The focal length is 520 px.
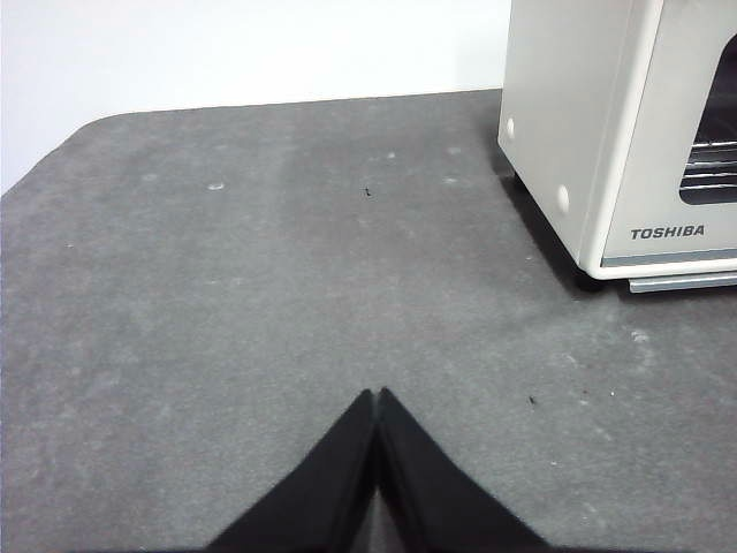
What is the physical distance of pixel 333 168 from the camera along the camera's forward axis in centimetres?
51.5

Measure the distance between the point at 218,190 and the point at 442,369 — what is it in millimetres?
300

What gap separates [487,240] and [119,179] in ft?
1.195

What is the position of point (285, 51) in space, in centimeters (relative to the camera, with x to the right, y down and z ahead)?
(-11.6, -28.3, 65.8)

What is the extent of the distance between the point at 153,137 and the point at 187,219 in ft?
0.744

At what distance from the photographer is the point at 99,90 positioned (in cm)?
66.7

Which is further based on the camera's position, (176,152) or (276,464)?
(176,152)

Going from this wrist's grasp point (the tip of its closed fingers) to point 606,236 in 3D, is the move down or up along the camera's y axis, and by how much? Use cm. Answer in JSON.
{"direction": "up", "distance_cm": 5.2}

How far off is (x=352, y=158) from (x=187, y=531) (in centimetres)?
39.3

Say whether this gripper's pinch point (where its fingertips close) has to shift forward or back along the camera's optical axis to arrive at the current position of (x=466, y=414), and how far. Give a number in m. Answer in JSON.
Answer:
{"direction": "forward", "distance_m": 0.139}

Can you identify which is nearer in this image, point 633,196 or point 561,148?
point 633,196

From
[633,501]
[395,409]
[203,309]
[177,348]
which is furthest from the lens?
[203,309]

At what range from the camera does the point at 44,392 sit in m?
0.287

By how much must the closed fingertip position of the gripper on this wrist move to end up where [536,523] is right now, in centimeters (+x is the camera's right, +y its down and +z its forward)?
(6.4, 7.1, 9.2)

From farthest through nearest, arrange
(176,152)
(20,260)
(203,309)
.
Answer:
1. (176,152)
2. (20,260)
3. (203,309)

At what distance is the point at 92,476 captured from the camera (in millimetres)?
243

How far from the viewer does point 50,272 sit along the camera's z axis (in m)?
0.384

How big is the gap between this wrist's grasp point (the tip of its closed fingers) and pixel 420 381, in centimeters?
16.2

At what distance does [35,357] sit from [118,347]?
48mm

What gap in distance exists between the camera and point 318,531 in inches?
2.77

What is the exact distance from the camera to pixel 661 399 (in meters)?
0.265

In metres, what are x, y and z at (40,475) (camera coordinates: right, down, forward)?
(-0.157, 0.093, 0.245)

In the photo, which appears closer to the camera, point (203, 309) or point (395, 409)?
point (395, 409)

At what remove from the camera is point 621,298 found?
13.02 inches

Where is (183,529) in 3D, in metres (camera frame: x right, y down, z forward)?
(-0.081, 0.106, 0.220)

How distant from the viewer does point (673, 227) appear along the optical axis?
0.289 m

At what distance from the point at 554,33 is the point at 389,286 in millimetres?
186
